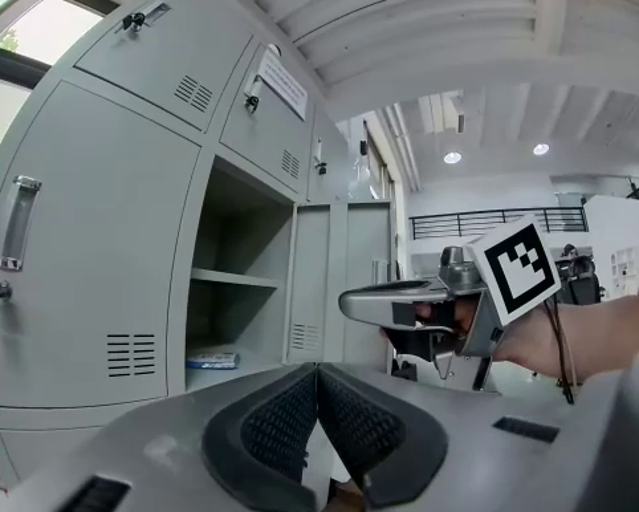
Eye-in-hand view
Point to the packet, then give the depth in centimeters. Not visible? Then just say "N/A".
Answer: [212, 358], 37.8 centimetres
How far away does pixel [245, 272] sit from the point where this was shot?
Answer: Looks like 61.7 centimetres.
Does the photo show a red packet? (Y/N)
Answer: N
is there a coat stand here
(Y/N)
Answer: N
